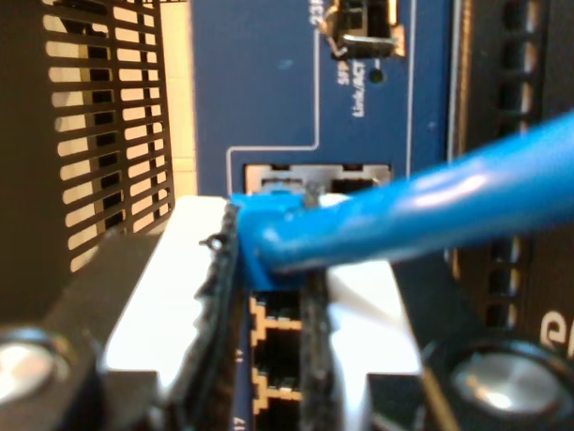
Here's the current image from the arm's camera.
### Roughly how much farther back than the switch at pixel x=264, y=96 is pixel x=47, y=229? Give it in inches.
8.8

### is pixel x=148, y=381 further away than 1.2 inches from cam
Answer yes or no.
Yes.

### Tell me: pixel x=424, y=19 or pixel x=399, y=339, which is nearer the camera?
pixel x=399, y=339

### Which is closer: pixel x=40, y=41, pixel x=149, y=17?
pixel x=40, y=41

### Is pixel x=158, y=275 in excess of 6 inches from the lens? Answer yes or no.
No.

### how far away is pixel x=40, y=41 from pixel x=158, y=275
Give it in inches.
10.8

